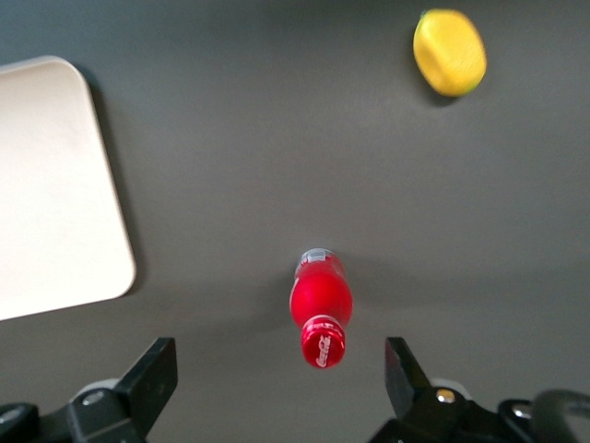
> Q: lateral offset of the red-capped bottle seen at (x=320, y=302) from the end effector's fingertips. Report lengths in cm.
2.4cm right
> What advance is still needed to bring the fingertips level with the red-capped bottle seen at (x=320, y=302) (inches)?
3.8in
